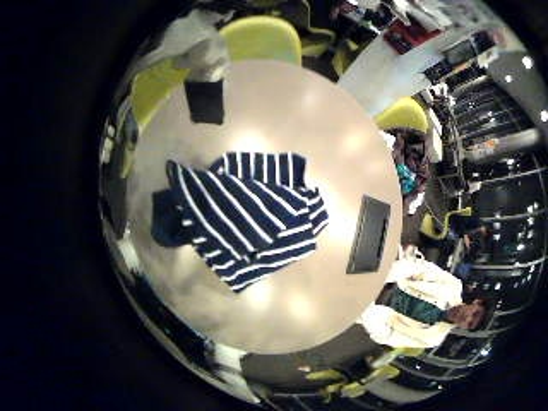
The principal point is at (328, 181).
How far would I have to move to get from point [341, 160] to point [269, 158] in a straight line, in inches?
About 7.3 in, straight-line.
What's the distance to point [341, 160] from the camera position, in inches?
The depth is 13.7 in.
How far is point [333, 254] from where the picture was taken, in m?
It's 0.296 m away.
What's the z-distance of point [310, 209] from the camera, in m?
It's roughly 0.242 m from the lens.
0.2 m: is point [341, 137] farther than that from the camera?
yes
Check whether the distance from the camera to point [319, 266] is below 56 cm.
yes
